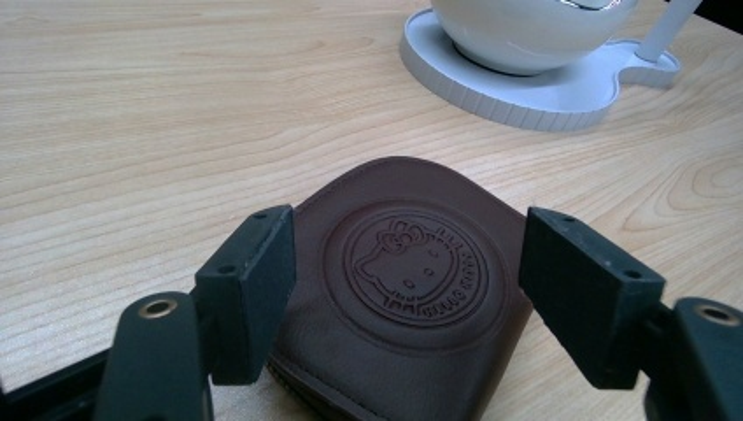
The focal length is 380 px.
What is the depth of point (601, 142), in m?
0.254
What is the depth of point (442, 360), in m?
0.108
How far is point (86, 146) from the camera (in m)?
0.177
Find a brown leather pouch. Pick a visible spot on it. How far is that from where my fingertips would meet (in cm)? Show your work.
Where the fingertips would meet: at (404, 236), depth ≈ 11.4 cm
Brown leather pouch: at (409, 311), depth ≈ 11.6 cm
Forward = object depth - fingertip depth = 11.6 - 11.4 = 0.2 cm
Right of the fingertips ≈ 0.2 cm
Down from the fingertips ≈ 2.3 cm
Distance = √(forward² + right² + down²) = √(0.2² + 0.2² + 2.3²) = 2.3 cm
